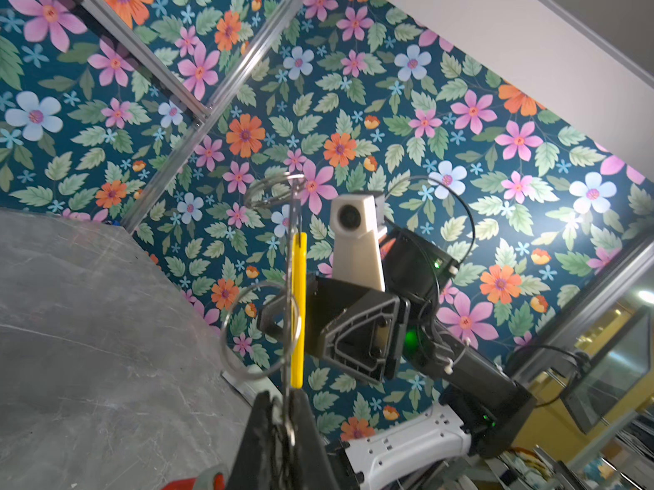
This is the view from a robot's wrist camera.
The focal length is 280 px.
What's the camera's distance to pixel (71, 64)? Roughly 44.4 cm from the viewpoint.
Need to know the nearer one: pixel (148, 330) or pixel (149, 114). pixel (148, 330)
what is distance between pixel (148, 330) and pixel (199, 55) I get 61.9 cm.
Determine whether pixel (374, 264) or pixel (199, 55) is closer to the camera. Pretty sure it's pixel (374, 264).
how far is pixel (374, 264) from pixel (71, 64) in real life I get 62.8 cm.
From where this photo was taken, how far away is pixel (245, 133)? 80.0 cm from the camera.
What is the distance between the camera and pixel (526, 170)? About 74.8 cm.
